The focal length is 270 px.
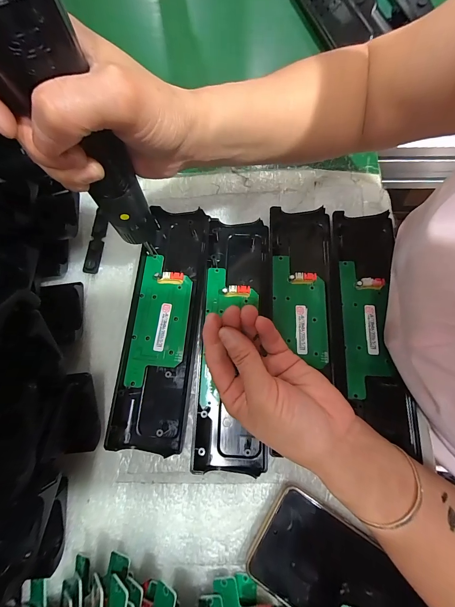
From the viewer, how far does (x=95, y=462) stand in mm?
258

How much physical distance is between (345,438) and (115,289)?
0.258 meters

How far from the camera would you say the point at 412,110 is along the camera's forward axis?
0.210 m

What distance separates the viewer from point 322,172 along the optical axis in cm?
33.4

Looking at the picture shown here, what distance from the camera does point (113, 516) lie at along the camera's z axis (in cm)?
24.8

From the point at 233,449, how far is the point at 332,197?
0.969ft

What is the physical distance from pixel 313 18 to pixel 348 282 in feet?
1.343

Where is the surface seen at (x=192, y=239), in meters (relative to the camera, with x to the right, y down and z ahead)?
(-0.040, -0.073, 0.313)

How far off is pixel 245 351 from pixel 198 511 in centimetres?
16.7

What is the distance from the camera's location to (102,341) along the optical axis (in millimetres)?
288

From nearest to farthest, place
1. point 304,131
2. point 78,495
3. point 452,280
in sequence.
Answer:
1. point 452,280
2. point 304,131
3. point 78,495

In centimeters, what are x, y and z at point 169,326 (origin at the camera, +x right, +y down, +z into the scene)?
(-6.0, 2.3, 27.9)

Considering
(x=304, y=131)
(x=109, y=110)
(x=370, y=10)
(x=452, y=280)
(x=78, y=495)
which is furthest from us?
(x=370, y=10)

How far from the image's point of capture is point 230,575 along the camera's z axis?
0.227 m

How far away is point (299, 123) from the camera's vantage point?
21.8 centimetres

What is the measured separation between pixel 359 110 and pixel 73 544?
18.02 inches

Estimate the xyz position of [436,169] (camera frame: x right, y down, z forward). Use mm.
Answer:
(296, -189, 386)

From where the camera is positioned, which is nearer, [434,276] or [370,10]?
[434,276]

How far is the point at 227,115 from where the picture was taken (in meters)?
0.183

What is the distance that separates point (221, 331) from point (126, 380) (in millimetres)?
132

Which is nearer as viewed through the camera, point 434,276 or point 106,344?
point 434,276

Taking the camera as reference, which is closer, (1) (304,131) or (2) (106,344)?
(1) (304,131)

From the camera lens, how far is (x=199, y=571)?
0.766 feet
